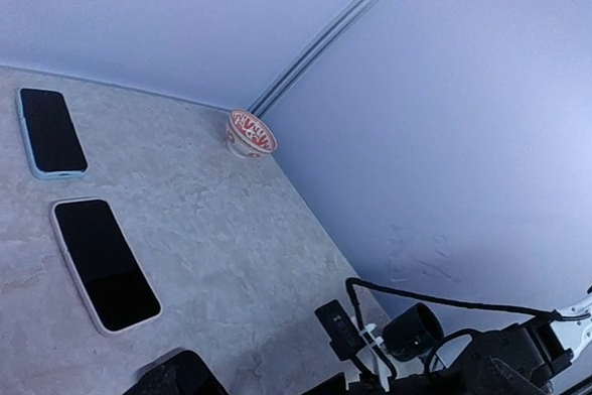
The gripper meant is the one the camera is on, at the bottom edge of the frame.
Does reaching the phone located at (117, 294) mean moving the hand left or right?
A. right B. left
B
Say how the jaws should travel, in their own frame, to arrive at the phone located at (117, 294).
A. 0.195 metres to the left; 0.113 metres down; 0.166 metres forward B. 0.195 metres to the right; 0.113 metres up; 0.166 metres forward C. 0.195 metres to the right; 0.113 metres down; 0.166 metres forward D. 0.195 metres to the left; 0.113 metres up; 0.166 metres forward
A
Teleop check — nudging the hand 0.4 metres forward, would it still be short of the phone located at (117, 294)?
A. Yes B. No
B
